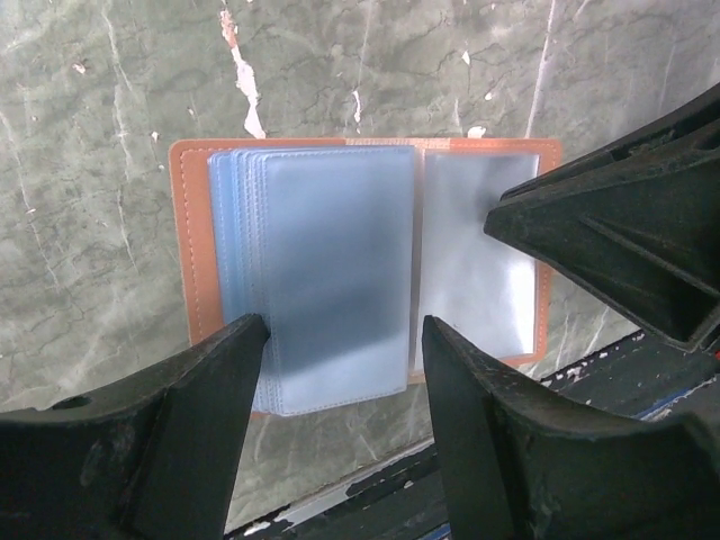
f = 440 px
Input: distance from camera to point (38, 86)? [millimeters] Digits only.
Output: 121
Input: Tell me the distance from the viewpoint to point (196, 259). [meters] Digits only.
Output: 0.150
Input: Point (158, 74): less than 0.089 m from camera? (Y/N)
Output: N
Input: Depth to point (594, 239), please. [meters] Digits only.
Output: 0.148
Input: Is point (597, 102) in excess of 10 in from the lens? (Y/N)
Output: N
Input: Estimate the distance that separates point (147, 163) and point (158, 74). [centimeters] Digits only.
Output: 2.7
